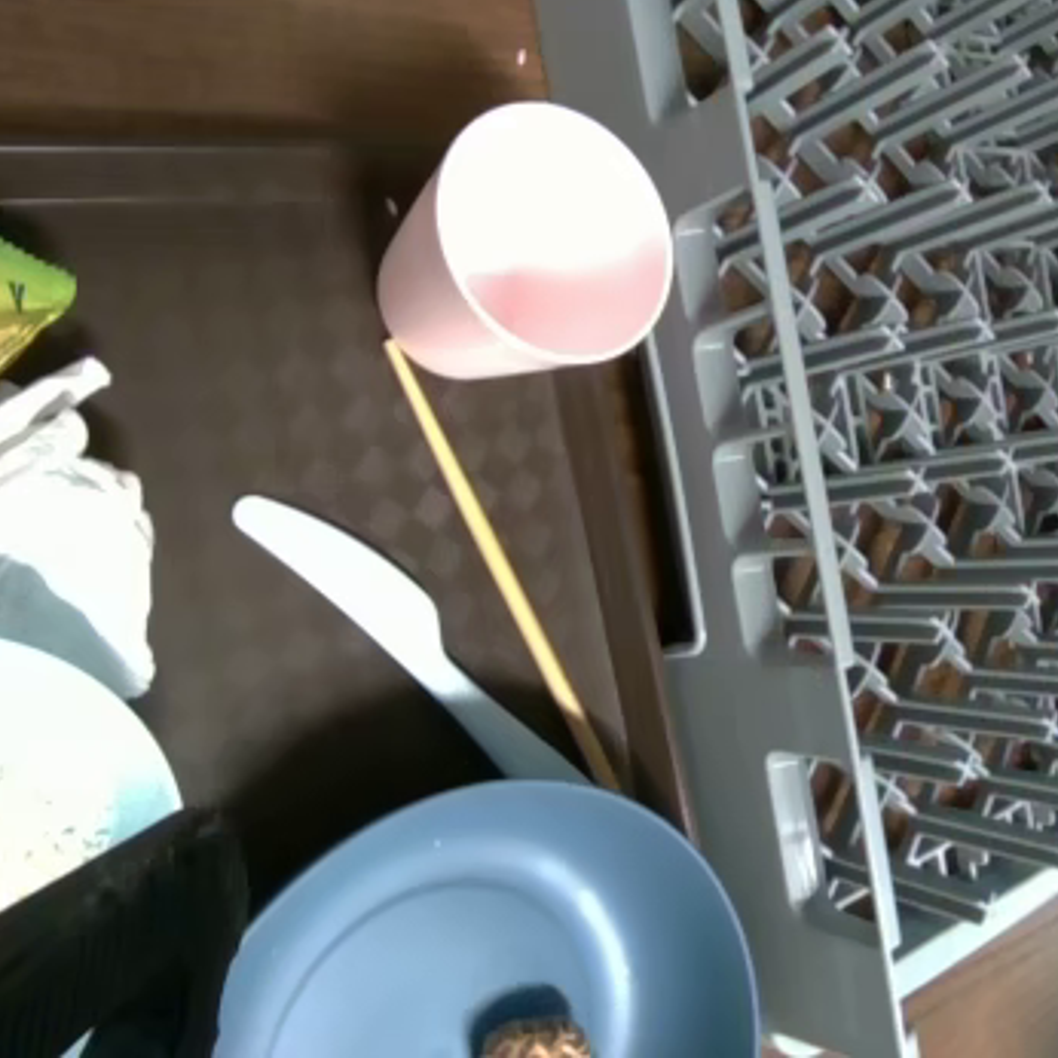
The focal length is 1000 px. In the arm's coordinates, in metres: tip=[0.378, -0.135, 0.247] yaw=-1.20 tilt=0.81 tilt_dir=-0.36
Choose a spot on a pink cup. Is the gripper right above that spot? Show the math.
Pink cup: pixel (524, 273)
Going straight down, the gripper lands at: (193, 698)
Gap right in the picture ≈ 0.087 m
Gap up in the picture ≈ 0.139 m
Picture right, in the arm's axes = (cos(yaw), sin(yaw)) = (cos(-1.20), sin(-1.20)) = (0.362, -0.932)
Picture up, in the arm's axes = (-sin(yaw), cos(yaw)) = (0.932, 0.362)
Move = gap right × picture right + gap up × picture up = 0.087 × (0.362, -0.932) + 0.139 × (0.932, 0.362) = (0.161, -0.031) m
Goal = tip + move = (0.378, -0.135) + (0.161, -0.031) = (0.539, -0.166) m
Distance to move = √(0.161² + (-0.031)²) = 0.164 m
Lined up (within 0.02 m)? 0.164 ≥ 0.02, so no
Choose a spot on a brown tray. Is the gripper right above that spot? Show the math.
Brown tray: pixel (218, 243)
Going straight down, the gripper lands at: (193, 698)
Gap right in the picture ≈ -0.001 m
Gap up in the picture ≈ 0.140 m
Picture right, in the arm's axes = (cos(yaw), sin(yaw)) = (cos(-1.20), sin(-1.20)) = (0.362, -0.932)
Picture up, in the arm's axes = (-sin(yaw), cos(yaw)) = (0.932, 0.362)
Move = gap right × picture right + gap up × picture up = -0.001 × (0.362, -0.932) + 0.140 × (0.932, 0.362) = (0.130, 0.052) m
Goal = tip + move = (0.378, -0.135) + (0.130, 0.052) = (0.508, -0.083) m
Distance to move = √(0.130² + 0.052²) = 0.140 m
Lined up (within 0.02 m)? 0.140 ≥ 0.02, so no
